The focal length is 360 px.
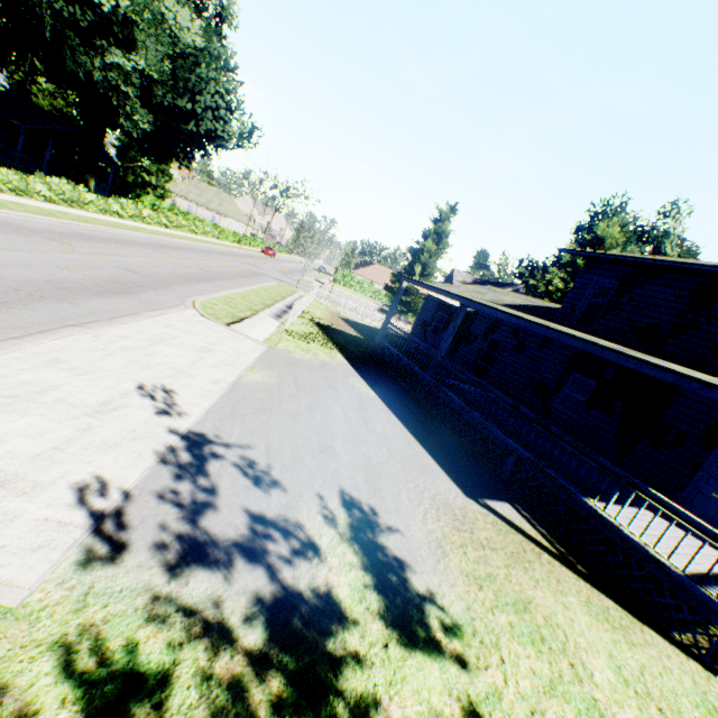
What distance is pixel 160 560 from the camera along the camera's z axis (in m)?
3.86

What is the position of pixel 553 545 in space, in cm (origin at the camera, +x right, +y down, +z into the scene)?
(423, 406, 780)

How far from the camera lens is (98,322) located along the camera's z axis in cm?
870

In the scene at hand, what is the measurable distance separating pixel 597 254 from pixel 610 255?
0.55 m

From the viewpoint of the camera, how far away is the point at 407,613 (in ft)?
14.9

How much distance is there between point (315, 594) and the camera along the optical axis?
4254 mm

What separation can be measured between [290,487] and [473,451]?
7.36 meters

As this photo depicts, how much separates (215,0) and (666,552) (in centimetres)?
4681

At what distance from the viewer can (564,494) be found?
28.9ft

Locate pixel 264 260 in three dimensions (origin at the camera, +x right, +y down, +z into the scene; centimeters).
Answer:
(-1317, -1364, 4988)

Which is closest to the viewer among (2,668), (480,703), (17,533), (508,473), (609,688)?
(2,668)

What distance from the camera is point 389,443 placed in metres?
9.26

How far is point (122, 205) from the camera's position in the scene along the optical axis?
91.3 ft

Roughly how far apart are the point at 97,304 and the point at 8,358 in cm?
428

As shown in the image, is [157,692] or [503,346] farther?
[503,346]

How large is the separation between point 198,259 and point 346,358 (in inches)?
619

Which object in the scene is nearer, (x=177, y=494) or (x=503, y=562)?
(x=177, y=494)

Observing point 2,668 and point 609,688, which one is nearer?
point 2,668

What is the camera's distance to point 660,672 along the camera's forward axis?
5457 millimetres

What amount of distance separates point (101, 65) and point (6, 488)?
2850 cm

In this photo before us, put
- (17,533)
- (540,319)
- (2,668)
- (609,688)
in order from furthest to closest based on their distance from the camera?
(540,319), (609,688), (17,533), (2,668)

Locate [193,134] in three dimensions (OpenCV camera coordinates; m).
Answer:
(-13.76, -18.70, 29.84)

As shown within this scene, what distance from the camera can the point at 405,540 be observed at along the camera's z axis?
5.88 meters
